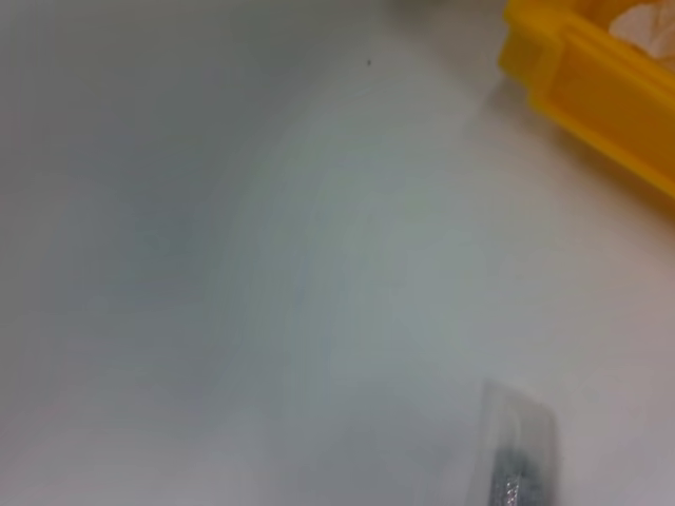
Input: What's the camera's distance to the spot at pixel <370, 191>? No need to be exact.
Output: 21 cm
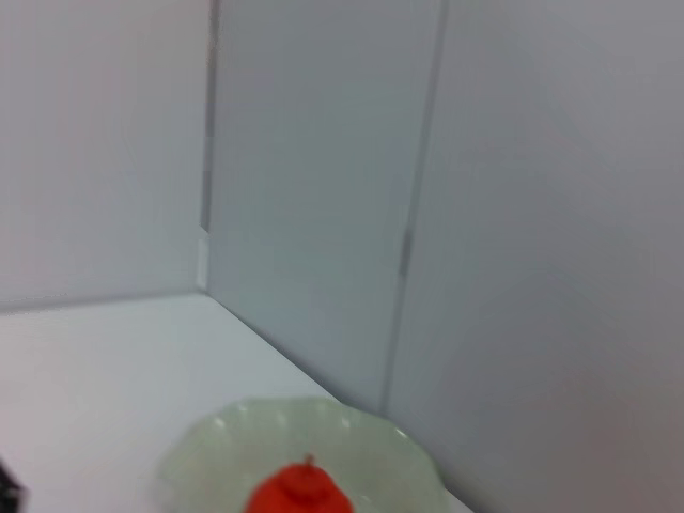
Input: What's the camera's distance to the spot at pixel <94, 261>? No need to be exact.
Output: 87 cm
